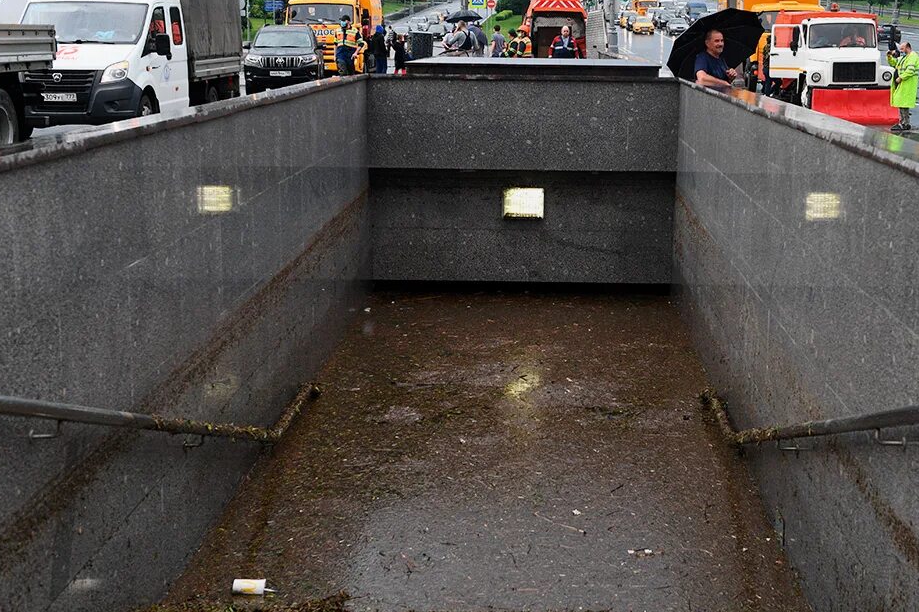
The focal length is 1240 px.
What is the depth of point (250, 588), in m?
6.430
